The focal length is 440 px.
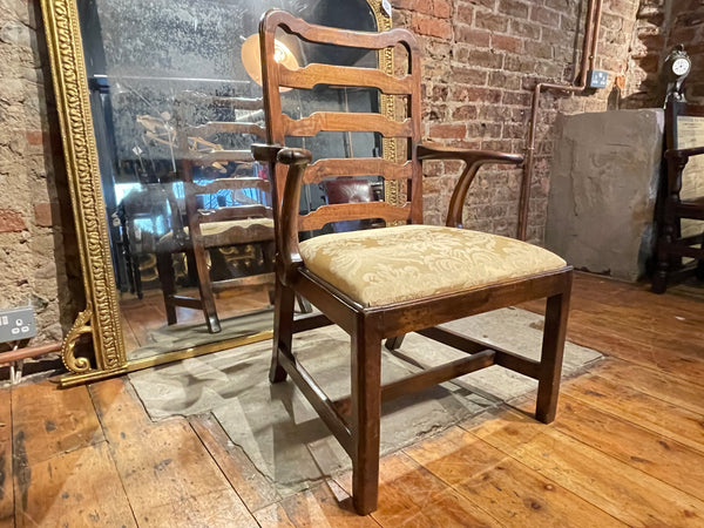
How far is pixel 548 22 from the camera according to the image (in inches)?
94.8

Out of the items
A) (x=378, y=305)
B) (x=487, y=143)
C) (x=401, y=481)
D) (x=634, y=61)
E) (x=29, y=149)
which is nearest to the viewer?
(x=378, y=305)

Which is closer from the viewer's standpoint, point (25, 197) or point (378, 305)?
point (378, 305)

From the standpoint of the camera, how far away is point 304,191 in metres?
1.64

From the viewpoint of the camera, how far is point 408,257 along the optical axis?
0.89 metres

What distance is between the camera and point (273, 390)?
1326 mm

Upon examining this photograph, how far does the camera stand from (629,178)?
2369 millimetres

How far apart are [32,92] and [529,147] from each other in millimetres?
2325

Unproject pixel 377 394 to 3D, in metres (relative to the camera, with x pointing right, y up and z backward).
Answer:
(0.05, -0.25, -0.84)

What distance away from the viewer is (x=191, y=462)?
1014 millimetres

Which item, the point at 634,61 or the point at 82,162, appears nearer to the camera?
the point at 82,162

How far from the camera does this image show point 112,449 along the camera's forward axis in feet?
3.49

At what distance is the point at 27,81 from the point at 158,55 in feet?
1.22

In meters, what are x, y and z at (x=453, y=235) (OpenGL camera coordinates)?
(0.26, 0.07, -1.10)

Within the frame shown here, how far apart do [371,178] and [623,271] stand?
1.62 meters

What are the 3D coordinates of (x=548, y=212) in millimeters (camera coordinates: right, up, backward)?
(1271, 330, -2822)

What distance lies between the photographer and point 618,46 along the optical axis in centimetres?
284

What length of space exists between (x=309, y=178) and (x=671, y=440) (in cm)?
114

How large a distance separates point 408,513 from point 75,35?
1488 millimetres

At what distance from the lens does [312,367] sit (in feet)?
4.83

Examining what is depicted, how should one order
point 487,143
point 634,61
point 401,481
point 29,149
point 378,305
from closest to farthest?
point 378,305 < point 401,481 < point 29,149 < point 487,143 < point 634,61

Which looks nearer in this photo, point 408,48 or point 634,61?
point 408,48

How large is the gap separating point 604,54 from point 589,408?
2.51 m
